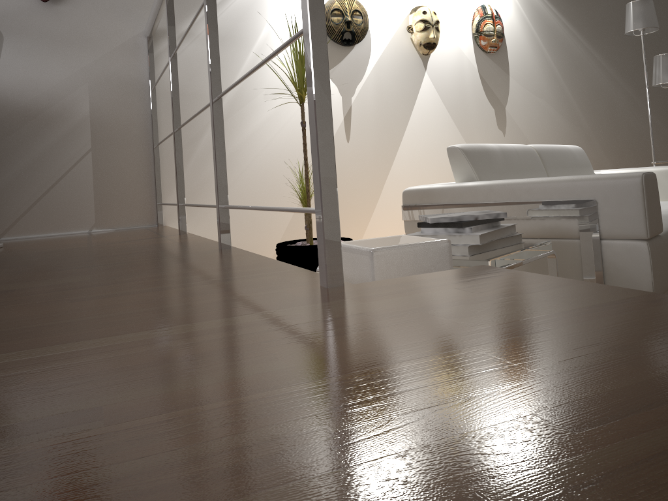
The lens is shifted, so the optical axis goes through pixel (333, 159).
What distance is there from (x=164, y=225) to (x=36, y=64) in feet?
3.32

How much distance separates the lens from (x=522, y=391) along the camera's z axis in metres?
0.41

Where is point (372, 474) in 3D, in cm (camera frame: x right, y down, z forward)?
(2, 17, 31)

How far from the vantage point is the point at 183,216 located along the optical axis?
227 cm

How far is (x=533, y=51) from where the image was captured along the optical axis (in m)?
4.08

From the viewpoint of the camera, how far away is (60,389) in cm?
49

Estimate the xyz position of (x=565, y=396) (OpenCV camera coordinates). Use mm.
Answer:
(161, 166, 398)

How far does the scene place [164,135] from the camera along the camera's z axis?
302 cm

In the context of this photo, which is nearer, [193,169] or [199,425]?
[199,425]

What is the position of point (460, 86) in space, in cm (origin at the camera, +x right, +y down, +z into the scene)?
(84, -48, 380)

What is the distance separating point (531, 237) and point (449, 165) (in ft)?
5.84

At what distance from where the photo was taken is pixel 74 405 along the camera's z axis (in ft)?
1.47

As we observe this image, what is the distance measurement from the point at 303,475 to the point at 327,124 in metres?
0.62

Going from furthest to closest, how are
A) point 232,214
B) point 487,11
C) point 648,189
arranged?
point 487,11
point 232,214
point 648,189

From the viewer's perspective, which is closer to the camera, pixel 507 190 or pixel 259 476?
pixel 259 476

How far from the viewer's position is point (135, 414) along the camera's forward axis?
1.38 ft

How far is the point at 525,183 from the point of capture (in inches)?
77.7

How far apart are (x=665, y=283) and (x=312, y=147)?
148 centimetres

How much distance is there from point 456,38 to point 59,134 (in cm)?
248

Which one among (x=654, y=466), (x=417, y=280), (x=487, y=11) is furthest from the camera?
(x=487, y=11)

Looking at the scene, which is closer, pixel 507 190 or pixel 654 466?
pixel 654 466

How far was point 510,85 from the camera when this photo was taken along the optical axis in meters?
3.97

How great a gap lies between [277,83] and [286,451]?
3025 mm
